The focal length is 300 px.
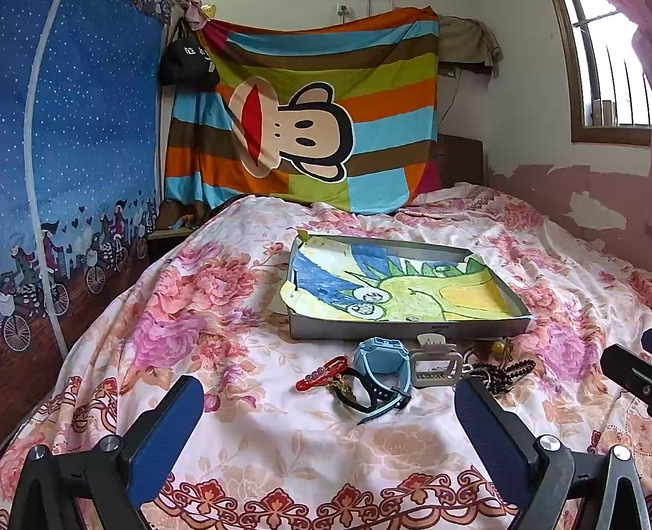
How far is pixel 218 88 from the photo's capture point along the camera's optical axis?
4.451ft

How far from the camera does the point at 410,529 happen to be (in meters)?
0.11

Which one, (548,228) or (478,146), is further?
(478,146)

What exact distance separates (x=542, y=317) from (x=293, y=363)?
0.39 m

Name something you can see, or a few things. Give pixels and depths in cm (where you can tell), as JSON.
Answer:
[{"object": "striped monkey blanket", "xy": [310, 123], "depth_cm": 156.7}, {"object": "blue wardrobe cover", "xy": [40, 172]}, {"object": "silver hair clip", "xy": [435, 366], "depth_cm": 29.8}, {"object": "shallow grey tray", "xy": [408, 329], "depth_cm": 34.4}, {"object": "bed", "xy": [261, 442], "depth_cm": 20.1}, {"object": "red bead bracelet", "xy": [322, 374]}]

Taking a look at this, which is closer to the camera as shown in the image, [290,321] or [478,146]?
[290,321]

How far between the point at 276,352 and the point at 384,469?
0.19 m

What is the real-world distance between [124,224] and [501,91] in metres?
2.28

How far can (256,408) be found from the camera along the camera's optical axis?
0.740 feet

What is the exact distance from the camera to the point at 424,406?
0.25m

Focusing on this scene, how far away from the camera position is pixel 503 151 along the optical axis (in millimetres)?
1657

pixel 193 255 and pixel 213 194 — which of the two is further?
pixel 213 194

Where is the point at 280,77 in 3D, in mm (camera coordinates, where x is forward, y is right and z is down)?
(1478, -261, -1080)

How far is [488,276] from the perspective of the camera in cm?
48.9

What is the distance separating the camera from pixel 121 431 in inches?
6.66

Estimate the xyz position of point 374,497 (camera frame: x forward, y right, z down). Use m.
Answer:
(0.138, 0.029, 0.136)

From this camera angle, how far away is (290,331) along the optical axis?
1.131 feet

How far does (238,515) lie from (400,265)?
0.47m
